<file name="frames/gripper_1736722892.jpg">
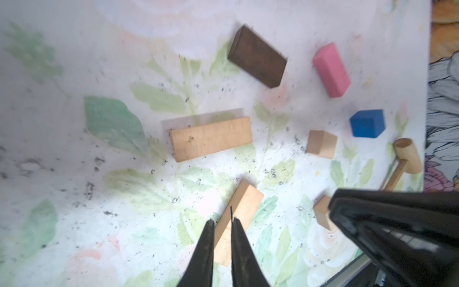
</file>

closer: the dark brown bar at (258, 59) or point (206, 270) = point (206, 270)
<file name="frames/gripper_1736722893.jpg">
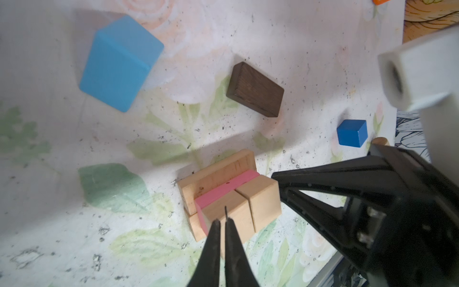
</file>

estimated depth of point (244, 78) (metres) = 0.143
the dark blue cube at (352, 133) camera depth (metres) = 0.250
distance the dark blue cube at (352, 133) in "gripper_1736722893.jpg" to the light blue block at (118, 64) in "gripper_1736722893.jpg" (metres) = 0.305
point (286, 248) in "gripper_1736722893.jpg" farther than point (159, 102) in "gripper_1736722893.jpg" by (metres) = 0.105
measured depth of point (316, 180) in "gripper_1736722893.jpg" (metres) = 0.120
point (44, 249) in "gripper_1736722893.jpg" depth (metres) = 0.099
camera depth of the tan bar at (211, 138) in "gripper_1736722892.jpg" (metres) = 0.142
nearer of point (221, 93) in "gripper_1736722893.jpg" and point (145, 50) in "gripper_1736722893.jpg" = point (145, 50) in "gripper_1736722893.jpg"
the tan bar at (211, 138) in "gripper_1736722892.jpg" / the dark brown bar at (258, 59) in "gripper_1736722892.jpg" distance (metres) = 0.086
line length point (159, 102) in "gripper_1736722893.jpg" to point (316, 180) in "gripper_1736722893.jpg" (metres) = 0.130
